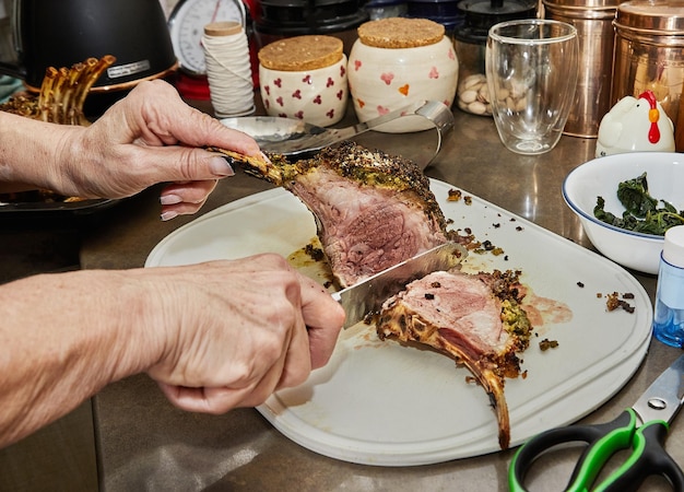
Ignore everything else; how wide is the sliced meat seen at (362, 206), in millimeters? 98 mm wide.
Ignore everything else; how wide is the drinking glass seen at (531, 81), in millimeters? 77 mm wide.
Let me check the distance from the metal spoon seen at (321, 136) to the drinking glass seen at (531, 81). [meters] I'd say 0.189 m.
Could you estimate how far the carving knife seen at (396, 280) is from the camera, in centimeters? The camera is 76.9 cm from the carving knife seen at (396, 280).
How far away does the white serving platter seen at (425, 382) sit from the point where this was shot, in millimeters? Looks like 722 mm.
